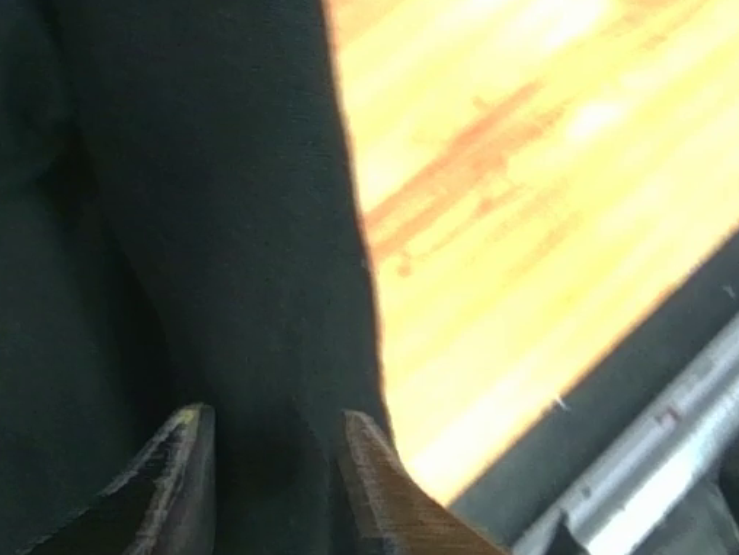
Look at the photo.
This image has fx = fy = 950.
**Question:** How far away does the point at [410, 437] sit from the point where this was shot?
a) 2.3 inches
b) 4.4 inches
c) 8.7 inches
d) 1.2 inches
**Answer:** c

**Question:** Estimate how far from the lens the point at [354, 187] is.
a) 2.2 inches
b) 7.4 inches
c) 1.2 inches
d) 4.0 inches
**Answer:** b

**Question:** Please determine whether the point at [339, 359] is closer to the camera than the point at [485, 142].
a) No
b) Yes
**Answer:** b

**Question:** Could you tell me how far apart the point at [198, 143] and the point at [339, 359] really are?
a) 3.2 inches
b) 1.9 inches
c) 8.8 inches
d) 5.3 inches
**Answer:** b

